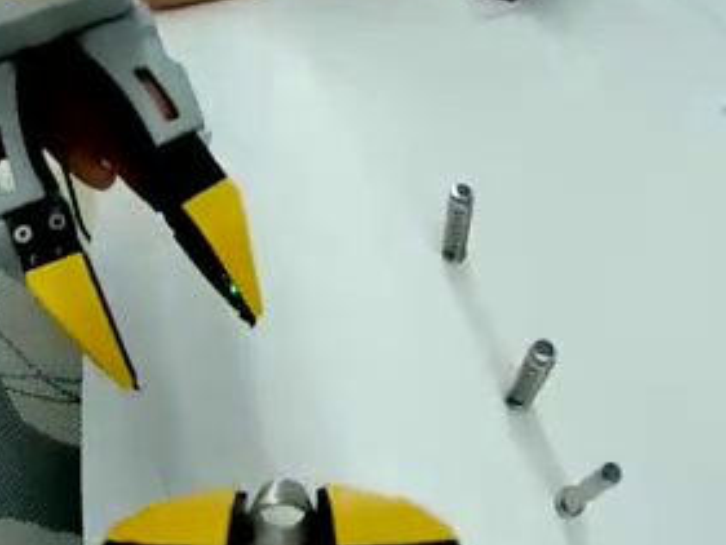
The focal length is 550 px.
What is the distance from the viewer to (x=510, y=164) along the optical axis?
40.2cm

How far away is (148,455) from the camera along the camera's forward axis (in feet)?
0.91

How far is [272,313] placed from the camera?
13.08 inches

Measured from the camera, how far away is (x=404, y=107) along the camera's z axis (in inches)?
17.64

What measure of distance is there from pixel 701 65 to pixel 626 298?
0.35 metres

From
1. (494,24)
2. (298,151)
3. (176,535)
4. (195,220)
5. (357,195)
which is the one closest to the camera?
(176,535)

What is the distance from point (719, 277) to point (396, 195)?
0.814 ft

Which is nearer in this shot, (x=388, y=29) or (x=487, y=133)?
(x=487, y=133)

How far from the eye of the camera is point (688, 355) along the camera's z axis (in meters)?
0.30

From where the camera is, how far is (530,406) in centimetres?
28.9

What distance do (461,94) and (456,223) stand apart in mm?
188

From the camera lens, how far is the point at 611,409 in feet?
0.93

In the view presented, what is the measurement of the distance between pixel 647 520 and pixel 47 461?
1.232 ft

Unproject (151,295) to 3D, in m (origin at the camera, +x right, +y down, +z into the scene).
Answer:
(-0.140, 0.017, 0.343)

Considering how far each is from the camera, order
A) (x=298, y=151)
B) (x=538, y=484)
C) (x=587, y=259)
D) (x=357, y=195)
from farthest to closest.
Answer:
1. (x=298, y=151)
2. (x=357, y=195)
3. (x=587, y=259)
4. (x=538, y=484)

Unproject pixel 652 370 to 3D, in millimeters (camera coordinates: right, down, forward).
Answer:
(178, 61, 295)

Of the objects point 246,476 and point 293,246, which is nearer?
point 246,476

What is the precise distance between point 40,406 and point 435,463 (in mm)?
266

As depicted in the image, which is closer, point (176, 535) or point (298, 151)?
point (176, 535)

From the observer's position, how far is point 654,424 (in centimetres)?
27.5

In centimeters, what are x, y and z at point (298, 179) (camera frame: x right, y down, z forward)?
(-4.8, -7.0, 40.1)

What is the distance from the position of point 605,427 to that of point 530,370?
0.234ft

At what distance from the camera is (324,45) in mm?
519
